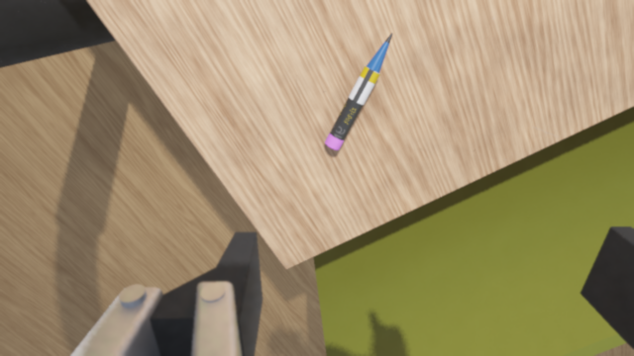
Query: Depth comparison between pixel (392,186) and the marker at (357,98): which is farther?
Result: pixel (392,186)
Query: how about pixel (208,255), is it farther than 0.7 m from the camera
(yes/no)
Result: Yes.
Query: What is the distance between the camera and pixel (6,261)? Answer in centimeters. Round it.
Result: Close to 120 cm.
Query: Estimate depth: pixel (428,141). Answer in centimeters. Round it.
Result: 39 cm.
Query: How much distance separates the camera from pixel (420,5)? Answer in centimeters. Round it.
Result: It's roughly 33 cm from the lens.
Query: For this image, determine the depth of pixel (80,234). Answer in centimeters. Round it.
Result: Close to 118 cm.
